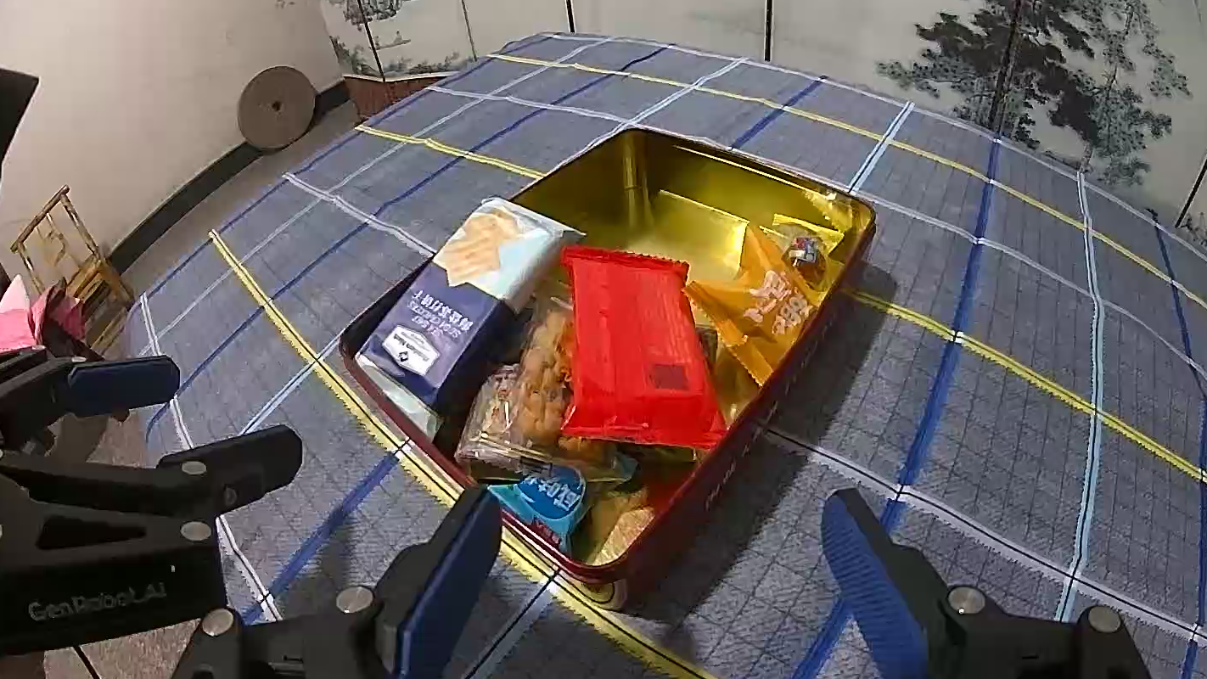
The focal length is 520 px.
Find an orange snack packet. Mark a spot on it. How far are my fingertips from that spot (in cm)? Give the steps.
Where the fingertips would meet: pixel (663, 494), depth ≈ 12.9 cm
Orange snack packet: pixel (760, 313), depth ≈ 22.3 cm
Ahead = object depth - fingertip depth = 22.3 - 12.9 = 9.4 cm
Right of the fingertips ≈ 4.3 cm
Down from the fingertips ≈ -5.3 cm
Distance = √(ahead² + right² + down²) = √(9.4² + 4.3² + (-5.3)²) = 11.6 cm
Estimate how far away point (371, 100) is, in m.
1.789
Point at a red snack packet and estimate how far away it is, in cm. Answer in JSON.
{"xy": [642, 382], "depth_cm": 18.9}
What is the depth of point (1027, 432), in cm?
21.9
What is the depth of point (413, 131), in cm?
48.0
